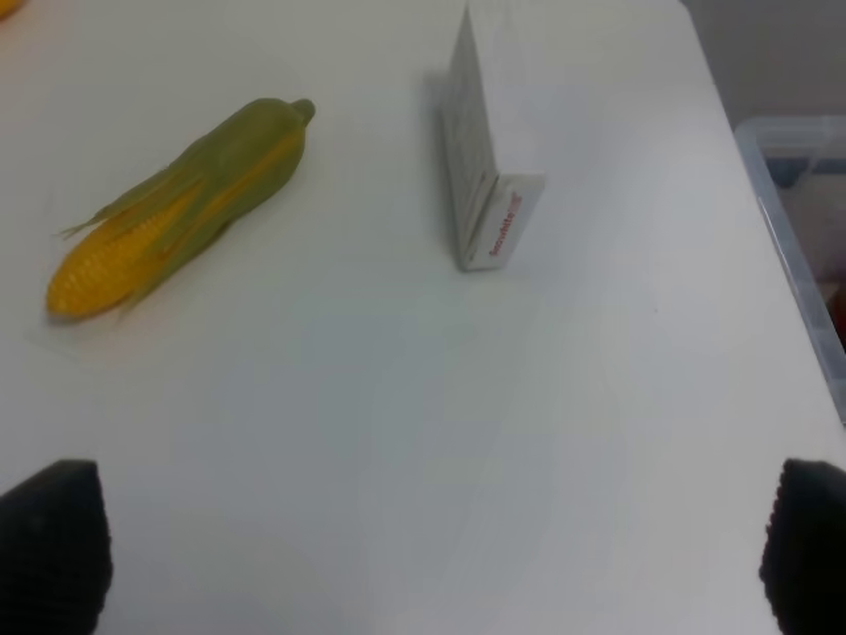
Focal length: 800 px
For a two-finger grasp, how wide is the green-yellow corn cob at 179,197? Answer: It measures about 4.7 cm.
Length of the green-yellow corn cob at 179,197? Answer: I'd guess 19.5 cm.
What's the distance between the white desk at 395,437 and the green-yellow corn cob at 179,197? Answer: It comes to 17.7 cm.
